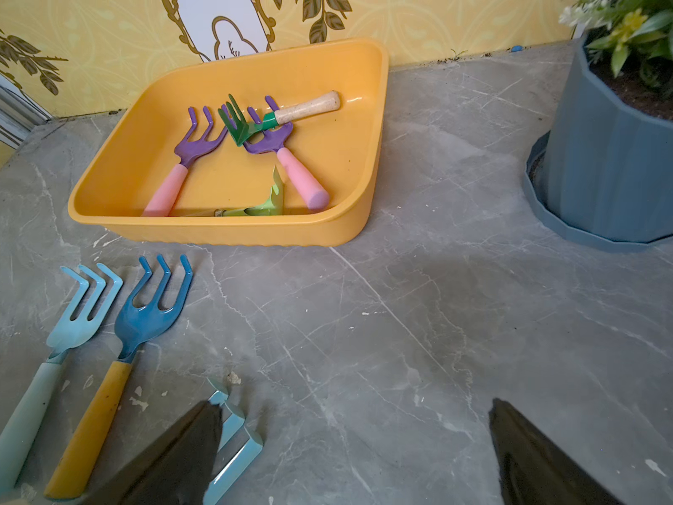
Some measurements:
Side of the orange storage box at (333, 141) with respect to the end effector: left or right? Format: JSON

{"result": "left"}

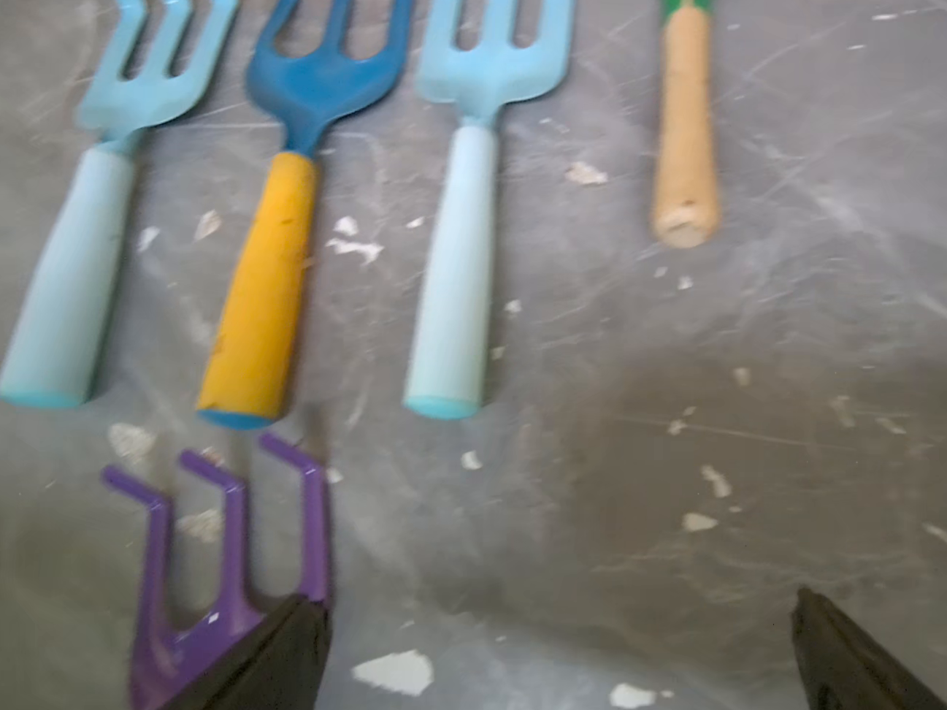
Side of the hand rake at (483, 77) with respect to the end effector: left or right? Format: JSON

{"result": "left"}

